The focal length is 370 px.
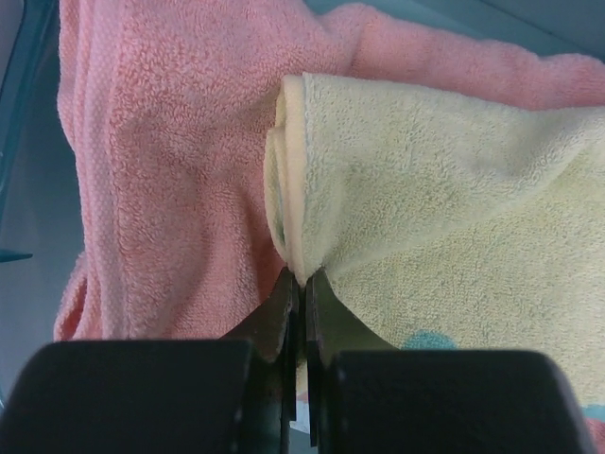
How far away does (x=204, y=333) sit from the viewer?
5.14 inches

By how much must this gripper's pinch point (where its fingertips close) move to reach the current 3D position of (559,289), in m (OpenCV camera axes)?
(0.107, 0.007, 0.004)

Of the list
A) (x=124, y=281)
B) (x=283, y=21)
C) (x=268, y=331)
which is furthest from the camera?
(x=283, y=21)

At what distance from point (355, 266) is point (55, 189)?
0.117m

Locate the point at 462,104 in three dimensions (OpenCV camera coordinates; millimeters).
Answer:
(58, -47, 139)

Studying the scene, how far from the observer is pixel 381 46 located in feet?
0.529

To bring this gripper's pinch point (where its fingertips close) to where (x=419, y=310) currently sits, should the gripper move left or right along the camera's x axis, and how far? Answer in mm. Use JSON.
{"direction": "right", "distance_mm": 46}

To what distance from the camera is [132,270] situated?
0.367 feet

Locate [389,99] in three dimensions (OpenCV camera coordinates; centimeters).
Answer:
(2.9, -4.6, 13.1)

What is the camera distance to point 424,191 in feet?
0.447

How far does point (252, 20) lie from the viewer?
0.412ft

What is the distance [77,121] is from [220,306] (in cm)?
7.3

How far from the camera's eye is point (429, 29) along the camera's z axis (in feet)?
0.547

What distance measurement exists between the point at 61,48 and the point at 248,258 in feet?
0.289

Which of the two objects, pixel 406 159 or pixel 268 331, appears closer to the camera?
pixel 268 331

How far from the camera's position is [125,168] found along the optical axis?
10.5cm

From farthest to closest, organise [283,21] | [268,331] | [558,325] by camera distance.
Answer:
[558,325], [283,21], [268,331]

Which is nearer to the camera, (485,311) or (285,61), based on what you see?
(285,61)

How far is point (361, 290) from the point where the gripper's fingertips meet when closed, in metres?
0.024

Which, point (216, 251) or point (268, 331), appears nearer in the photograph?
point (268, 331)

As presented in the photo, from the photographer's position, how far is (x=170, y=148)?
11.7 cm

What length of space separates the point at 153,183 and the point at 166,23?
0.150ft

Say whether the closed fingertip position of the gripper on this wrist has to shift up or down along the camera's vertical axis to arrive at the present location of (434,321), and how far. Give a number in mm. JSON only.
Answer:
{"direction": "down", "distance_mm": 18}

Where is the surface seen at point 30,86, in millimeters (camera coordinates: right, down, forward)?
(-95, -49, 126)

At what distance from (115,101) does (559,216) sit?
0.555ft

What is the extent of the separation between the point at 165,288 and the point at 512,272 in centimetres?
13.5

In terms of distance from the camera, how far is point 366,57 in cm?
16.1
